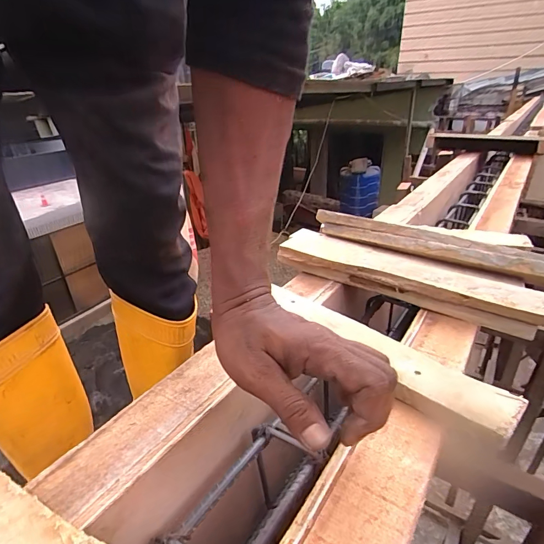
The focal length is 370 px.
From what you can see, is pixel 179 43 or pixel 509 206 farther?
pixel 509 206

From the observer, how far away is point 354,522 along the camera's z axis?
227 millimetres

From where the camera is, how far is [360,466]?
0.266m

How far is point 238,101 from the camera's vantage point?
25.6 cm

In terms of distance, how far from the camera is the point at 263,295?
0.282 meters

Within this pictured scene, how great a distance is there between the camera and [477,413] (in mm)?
279

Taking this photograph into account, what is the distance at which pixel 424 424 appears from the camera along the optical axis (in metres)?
0.295

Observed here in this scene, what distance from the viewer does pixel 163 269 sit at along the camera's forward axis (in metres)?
0.425

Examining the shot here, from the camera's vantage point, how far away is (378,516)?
230 millimetres

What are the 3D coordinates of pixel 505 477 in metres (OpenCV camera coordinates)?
(0.449, 0.395, 0.672)

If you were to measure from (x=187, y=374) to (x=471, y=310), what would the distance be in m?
0.323

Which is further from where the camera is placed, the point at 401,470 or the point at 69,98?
the point at 69,98

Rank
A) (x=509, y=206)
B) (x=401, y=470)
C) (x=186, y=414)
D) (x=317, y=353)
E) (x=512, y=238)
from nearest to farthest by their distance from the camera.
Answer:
(x=317, y=353), (x=401, y=470), (x=186, y=414), (x=512, y=238), (x=509, y=206)

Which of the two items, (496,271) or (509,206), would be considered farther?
(509,206)

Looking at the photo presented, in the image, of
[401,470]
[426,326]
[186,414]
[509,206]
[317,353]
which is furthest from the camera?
[509,206]

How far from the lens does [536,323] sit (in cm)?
38.1

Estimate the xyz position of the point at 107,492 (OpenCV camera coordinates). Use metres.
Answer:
(-0.116, 0.156, 0.249)

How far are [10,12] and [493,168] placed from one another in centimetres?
156.6

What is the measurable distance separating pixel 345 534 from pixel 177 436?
0.145 metres

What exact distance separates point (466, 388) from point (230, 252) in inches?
9.03

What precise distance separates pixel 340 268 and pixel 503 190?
0.672 metres

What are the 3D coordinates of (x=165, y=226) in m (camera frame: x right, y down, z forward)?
(-0.116, -0.048, 0.406)

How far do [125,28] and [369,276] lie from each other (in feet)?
1.204
